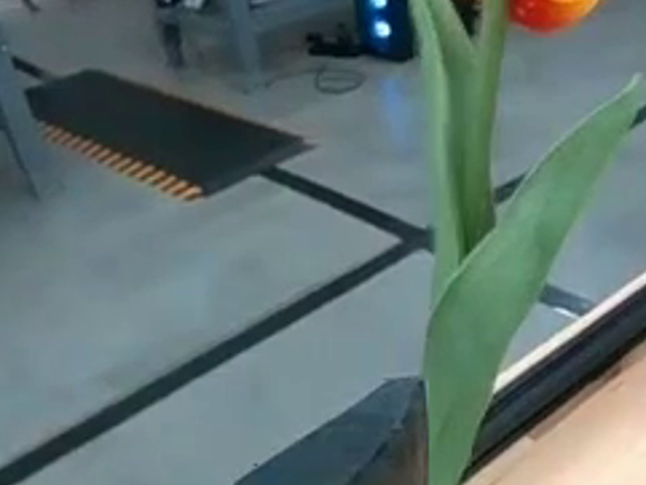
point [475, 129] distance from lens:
16.8 centimeters
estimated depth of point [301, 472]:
8.1 centimeters
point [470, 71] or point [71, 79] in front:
point [470, 71]
